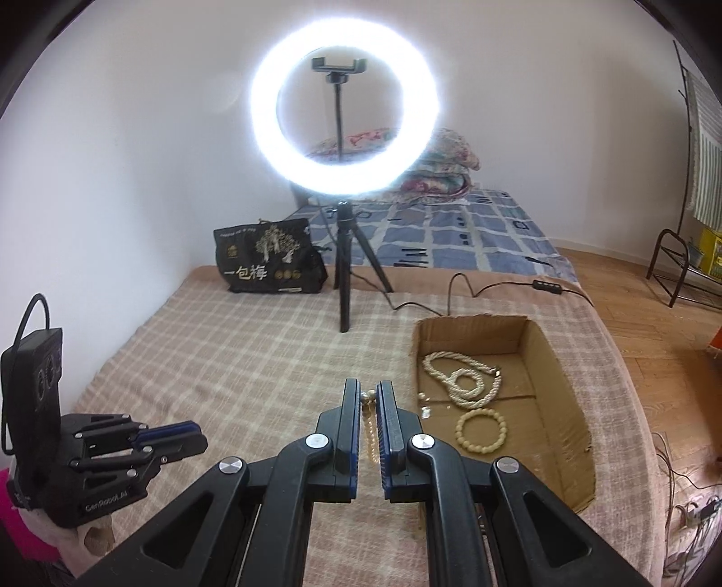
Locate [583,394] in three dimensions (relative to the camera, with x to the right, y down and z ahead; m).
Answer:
(0.297, 0.109, 0.276)

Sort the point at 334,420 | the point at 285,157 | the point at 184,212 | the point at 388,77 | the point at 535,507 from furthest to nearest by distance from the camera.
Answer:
1. the point at 388,77
2. the point at 184,212
3. the point at 285,157
4. the point at 334,420
5. the point at 535,507

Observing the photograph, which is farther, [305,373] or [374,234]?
[374,234]

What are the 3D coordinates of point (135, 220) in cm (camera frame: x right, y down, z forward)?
(-52.6, -21.6, 45.3)

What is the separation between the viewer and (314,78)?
107.3cm

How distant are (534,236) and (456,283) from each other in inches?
19.56

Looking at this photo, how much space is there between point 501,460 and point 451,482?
1.8 centimetres

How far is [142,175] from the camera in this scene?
0.436 m

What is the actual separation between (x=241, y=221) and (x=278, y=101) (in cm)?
61.3

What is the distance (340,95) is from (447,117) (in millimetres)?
1276

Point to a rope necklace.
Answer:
(465,380)

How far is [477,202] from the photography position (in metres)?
1.097

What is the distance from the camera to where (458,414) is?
0.295 m

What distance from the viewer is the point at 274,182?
0.984 metres

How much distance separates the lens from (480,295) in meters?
0.487

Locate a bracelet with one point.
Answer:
(481, 427)

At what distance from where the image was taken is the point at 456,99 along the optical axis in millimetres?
1096

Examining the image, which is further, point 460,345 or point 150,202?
point 150,202

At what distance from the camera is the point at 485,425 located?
0.277 meters
